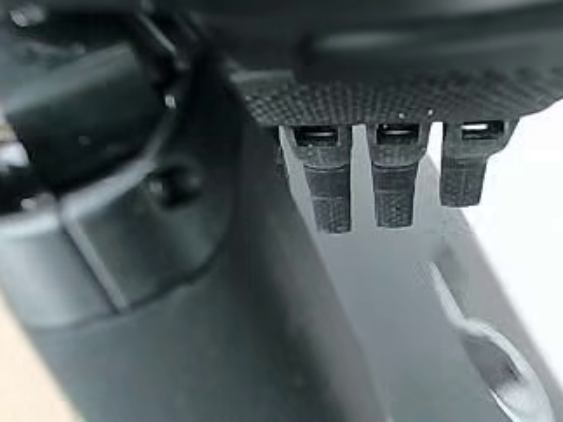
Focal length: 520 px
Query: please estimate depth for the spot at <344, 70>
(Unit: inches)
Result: 2.5 inches
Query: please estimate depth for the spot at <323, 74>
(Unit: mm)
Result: 66 millimetres
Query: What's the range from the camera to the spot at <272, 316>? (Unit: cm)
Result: 6.6 centimetres
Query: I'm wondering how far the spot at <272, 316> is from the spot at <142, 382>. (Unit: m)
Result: 0.018 metres
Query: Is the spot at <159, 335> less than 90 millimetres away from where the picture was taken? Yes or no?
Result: Yes
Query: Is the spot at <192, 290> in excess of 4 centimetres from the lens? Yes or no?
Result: Yes
